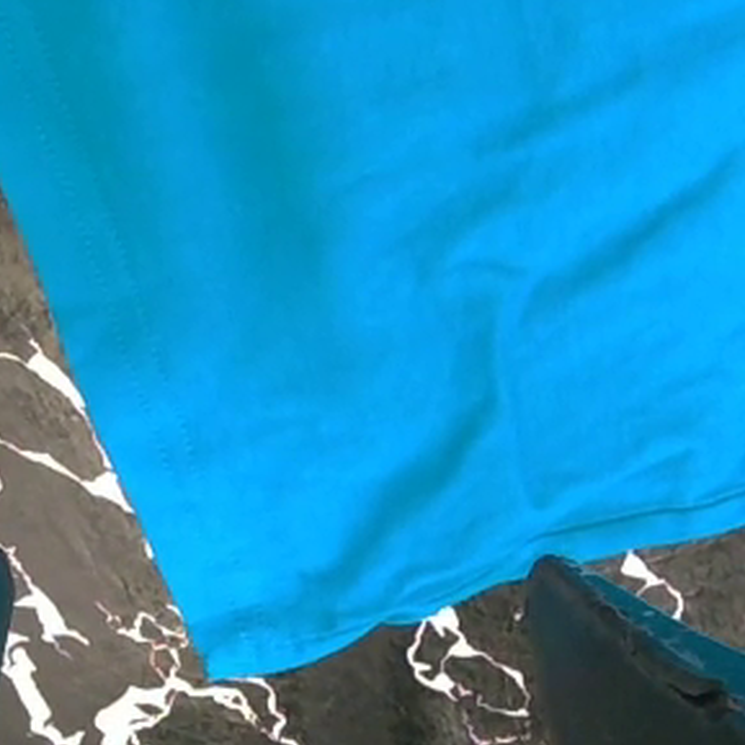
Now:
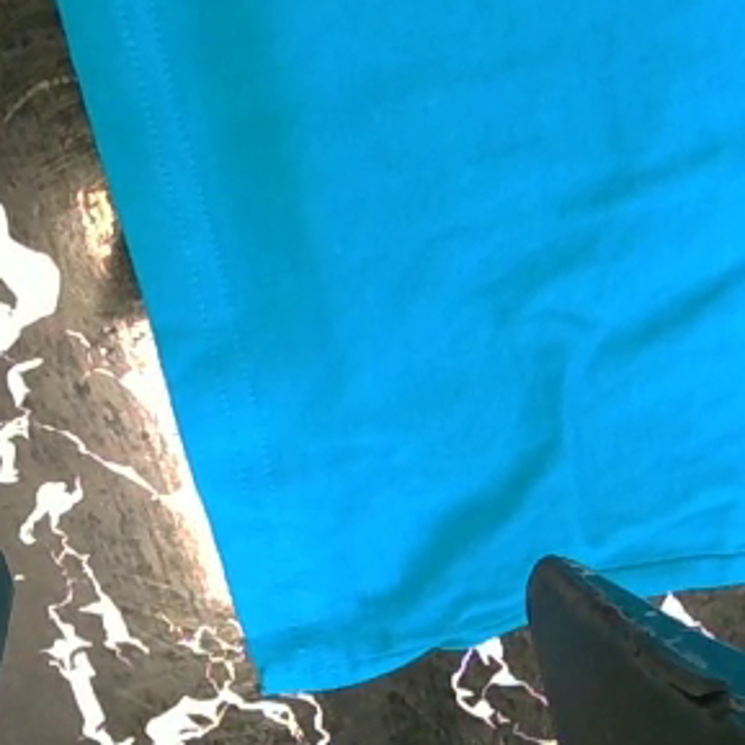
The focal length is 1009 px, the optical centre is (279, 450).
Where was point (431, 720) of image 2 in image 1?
[389, 696]
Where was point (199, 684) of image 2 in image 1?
[144, 673]
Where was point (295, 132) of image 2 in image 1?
[182, 86]
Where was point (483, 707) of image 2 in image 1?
[442, 680]
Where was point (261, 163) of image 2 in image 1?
[149, 122]
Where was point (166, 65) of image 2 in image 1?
[36, 23]
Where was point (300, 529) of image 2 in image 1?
[231, 508]
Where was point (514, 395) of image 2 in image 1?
[444, 353]
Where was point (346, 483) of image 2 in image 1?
[275, 457]
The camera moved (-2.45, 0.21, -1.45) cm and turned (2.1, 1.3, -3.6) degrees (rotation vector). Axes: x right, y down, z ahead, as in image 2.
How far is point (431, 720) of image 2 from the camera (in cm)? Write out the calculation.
Same point in image 1: (389, 696)
Lens distortion: small
With the camera's turn undone = (389, 696) rotated by (-2.1, -1.3, 3.6) degrees = (350, 741)
Disparity in x = 350 - 431 = -81 px
Pixels from centre = 350 - 279 = 71 px
Depth = (focal length * move right - pixels from centre * move ahead) / disparity = (1009 * (-2.45) - 71 * (-1.45)) / (-81) = (-2472.05 - (-102.95)) / (-81) = -2369.1 / (-81) = 29.2 cm
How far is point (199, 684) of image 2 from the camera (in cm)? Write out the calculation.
Same point in image 1: (144, 673)
Lens distortion: small
With the camera's turn undone = (144, 673) rotated by (-2.1, -1.3, 3.6) degrees = (104, 703)
Disparity in x = 104 - 199 = -95 px
Pixels from centre = 104 - 279 = -175 px
Depth = (focal length * move right - pixels from centre * move ahead) / disparity = (1009 * (-2.45) - (-175) * (-1.45)) / (-95) = (-2472.05 - 253.75) / (-95) = -2725.8 / (-95) = 28.7 cm
